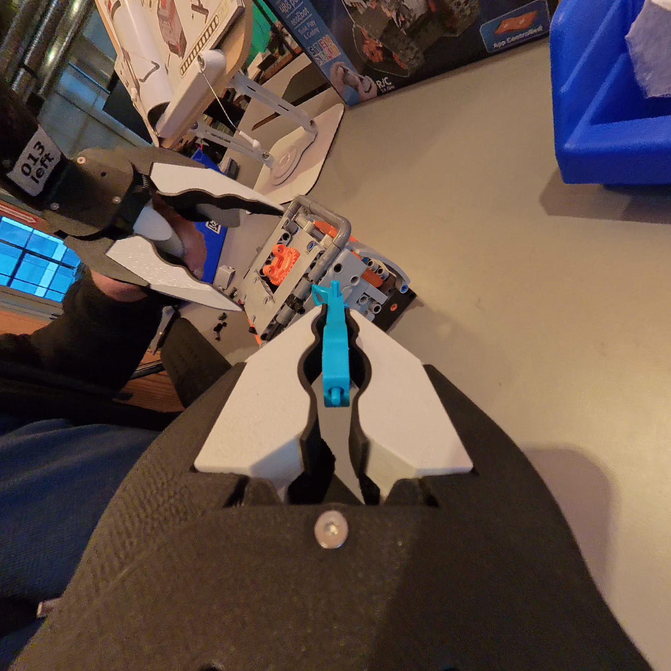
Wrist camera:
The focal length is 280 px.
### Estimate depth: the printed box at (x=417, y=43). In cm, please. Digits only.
28.9

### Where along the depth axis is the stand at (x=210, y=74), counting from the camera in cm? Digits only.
31.9

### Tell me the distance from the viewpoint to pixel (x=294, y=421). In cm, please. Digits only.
7.3

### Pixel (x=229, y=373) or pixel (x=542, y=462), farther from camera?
pixel (x=542, y=462)

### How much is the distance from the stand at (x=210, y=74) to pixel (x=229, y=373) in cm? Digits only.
40.0

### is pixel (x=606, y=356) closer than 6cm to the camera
no

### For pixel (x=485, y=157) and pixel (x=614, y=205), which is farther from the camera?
pixel (x=485, y=157)

